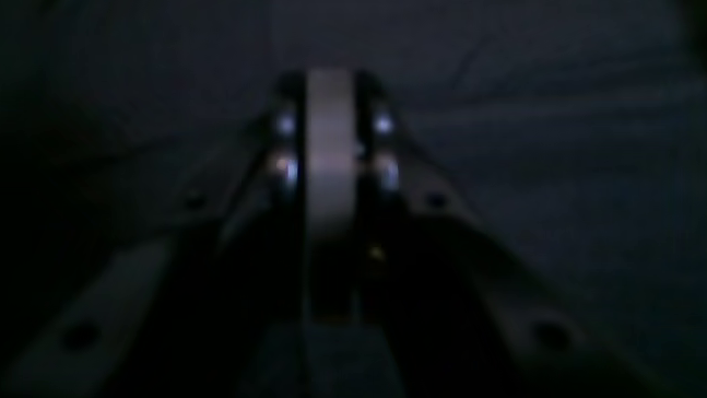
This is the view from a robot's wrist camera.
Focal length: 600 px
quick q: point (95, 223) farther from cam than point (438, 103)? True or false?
true
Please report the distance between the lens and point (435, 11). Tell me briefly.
Estimated at 255 mm.
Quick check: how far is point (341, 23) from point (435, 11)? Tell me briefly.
About 44 mm apart.
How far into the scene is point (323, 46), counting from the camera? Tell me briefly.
Approximately 275 mm.
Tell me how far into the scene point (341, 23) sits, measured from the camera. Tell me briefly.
It's about 271 mm away.
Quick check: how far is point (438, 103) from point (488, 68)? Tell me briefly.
Somewhere around 26 mm.
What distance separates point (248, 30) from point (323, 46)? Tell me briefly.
Around 42 mm.
